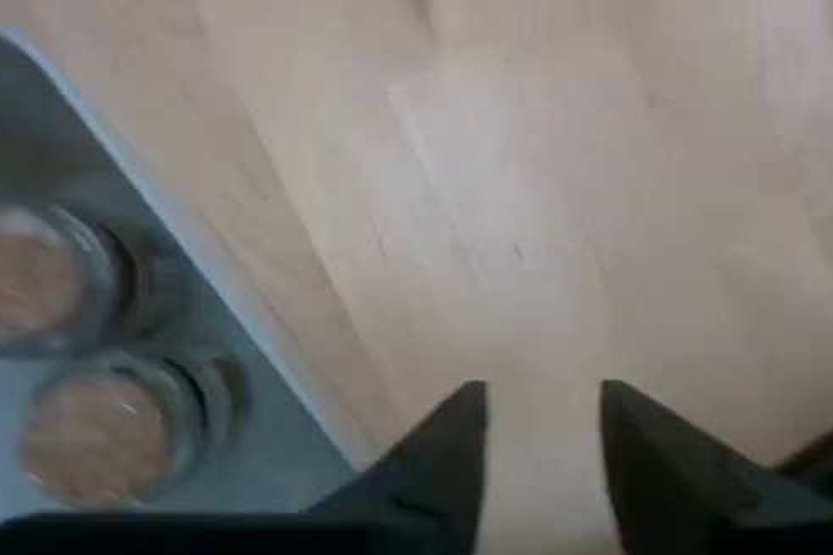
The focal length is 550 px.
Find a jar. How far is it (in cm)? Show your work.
Location: (61, 289)
Opposite edges: (65, 210), (65, 353)
Span in the image = 353 − 210 = 143 px
Physical span ≈ 3.4 cm
Distance = focal length × physical span / span in the image = 550 × 3.4 / 143 = 13.1 cm
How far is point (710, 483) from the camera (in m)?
0.065
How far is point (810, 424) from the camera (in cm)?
23.2
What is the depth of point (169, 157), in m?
0.184
